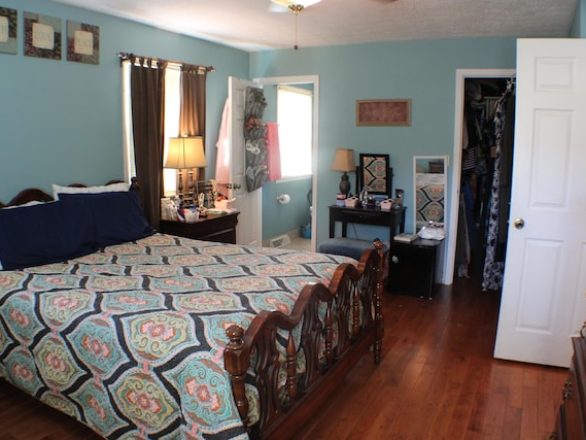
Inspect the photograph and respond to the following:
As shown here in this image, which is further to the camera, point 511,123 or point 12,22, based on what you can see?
point 511,123

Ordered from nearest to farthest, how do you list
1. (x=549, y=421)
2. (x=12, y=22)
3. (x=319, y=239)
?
(x=549, y=421), (x=12, y=22), (x=319, y=239)

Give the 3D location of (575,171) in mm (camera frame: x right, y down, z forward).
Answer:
(1720, -295, 3062)

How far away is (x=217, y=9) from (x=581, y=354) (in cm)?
327

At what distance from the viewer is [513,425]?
2622 millimetres

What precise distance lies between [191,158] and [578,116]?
2934mm

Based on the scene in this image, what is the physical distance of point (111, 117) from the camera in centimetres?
404

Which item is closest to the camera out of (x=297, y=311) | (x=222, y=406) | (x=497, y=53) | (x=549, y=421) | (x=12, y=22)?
(x=222, y=406)

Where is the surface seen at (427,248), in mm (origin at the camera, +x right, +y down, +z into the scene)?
(1239, 265, 4593)

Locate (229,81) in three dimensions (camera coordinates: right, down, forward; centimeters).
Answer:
(-65, -140, 504)

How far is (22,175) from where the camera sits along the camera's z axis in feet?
11.2

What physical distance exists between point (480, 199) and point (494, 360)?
2.40 meters

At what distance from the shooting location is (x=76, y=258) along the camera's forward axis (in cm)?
314

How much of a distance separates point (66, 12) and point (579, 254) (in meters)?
3.87

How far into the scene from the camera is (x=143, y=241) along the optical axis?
3.66 metres

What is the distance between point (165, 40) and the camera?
450cm

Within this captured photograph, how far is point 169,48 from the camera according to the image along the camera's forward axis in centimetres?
456

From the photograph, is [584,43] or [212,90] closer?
[584,43]

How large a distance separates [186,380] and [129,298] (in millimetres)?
637

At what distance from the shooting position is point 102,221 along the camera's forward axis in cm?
349

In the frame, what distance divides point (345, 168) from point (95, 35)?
106 inches

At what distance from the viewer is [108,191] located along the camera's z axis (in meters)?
3.82

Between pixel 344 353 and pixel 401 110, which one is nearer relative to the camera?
pixel 344 353
